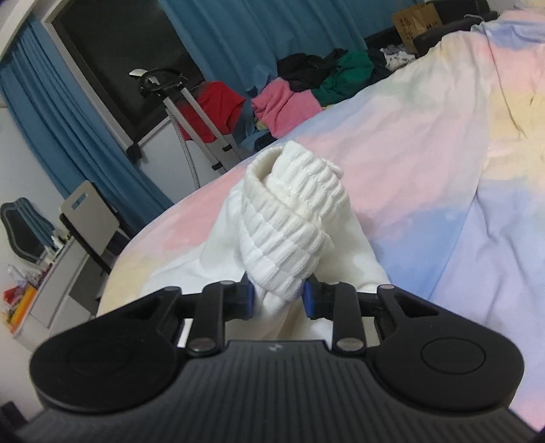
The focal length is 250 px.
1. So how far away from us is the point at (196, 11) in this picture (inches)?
43.5 in
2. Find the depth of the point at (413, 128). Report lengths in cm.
38.1 cm
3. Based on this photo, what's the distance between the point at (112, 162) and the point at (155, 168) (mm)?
343 mm
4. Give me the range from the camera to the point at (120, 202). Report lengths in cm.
168.2 cm
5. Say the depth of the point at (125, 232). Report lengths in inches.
54.6 in
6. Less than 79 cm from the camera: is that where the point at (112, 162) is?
no
